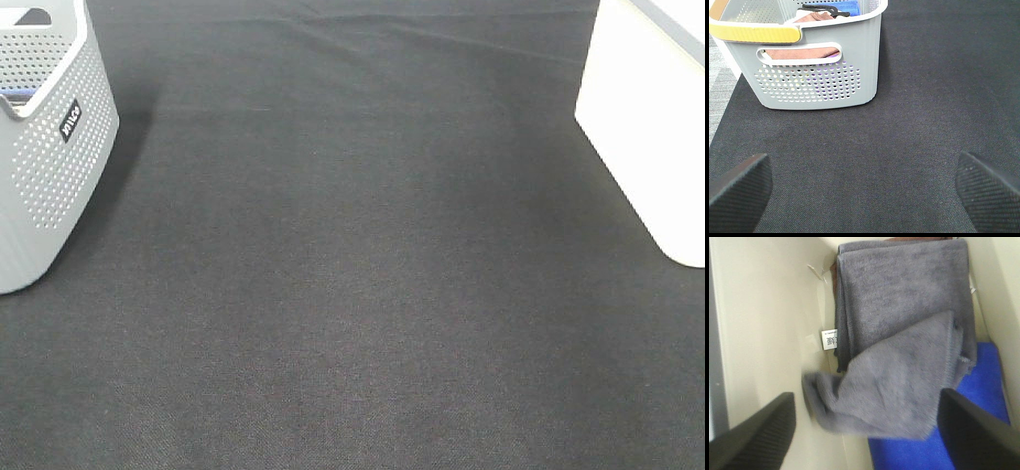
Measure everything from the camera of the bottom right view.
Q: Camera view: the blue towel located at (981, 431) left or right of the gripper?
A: right
